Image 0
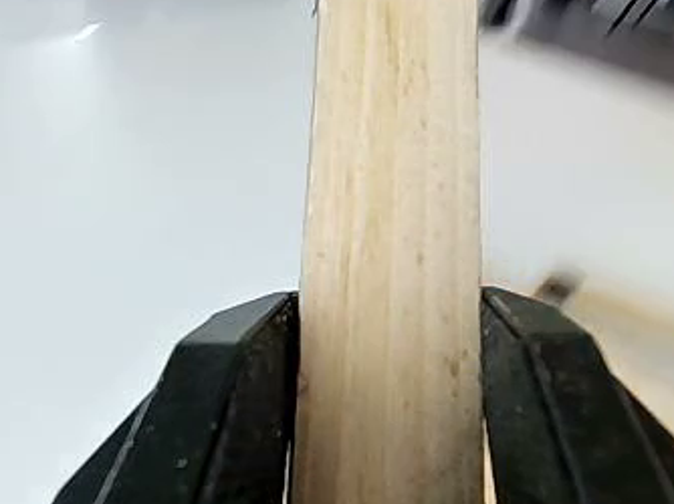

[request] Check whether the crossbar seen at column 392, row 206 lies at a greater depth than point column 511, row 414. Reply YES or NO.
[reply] YES
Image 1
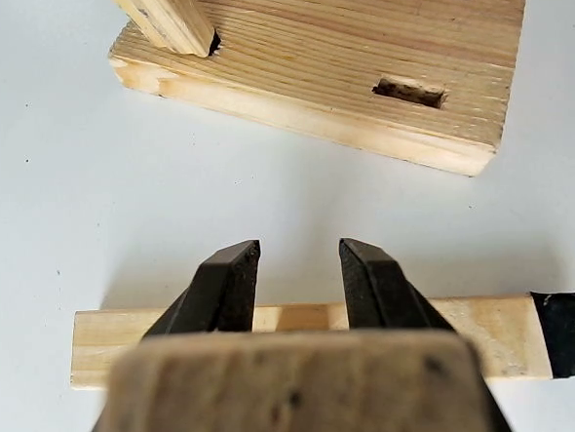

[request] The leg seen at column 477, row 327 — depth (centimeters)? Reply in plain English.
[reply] About 11.8 centimeters.
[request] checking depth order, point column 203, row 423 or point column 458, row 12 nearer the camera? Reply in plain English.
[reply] Point column 203, row 423 is nearer the lens.
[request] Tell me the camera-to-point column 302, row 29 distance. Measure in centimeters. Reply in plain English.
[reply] About 18.4 centimeters.
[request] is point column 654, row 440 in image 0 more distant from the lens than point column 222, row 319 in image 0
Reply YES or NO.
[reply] NO
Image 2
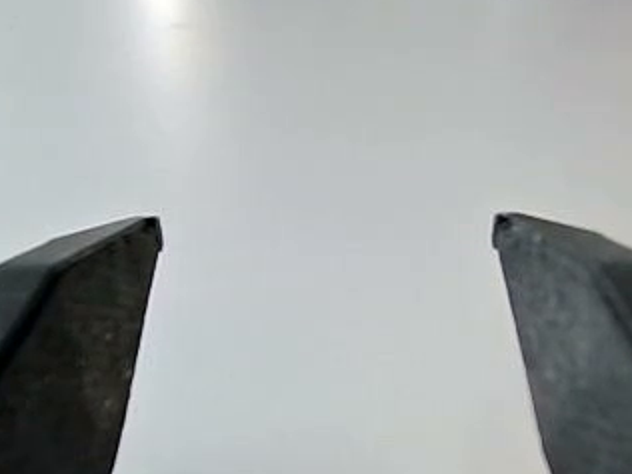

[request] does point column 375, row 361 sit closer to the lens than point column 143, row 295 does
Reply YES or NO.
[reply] NO
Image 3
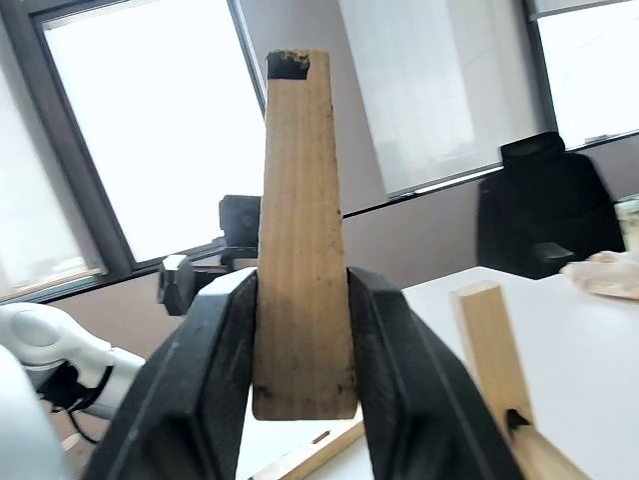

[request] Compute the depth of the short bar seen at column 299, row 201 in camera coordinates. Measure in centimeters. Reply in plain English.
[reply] Looks like 10.7 centimeters.
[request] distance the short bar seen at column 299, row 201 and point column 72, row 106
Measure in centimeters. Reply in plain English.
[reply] approx 178.8 centimeters
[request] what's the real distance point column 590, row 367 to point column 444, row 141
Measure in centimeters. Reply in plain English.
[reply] About 142.8 centimeters, straight-line.
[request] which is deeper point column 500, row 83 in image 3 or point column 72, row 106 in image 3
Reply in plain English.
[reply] That would be point column 500, row 83 in image 3.
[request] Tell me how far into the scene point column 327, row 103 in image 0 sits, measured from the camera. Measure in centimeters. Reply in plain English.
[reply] About 10.2 centimeters.
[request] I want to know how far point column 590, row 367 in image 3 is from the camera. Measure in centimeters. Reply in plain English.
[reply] It's about 42.4 centimeters away.
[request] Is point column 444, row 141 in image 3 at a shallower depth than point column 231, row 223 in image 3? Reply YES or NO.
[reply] NO
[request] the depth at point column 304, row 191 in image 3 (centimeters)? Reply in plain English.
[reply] Roughly 10.9 centimeters.
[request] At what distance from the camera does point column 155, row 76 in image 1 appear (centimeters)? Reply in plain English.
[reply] 18.6 centimeters, roughly.
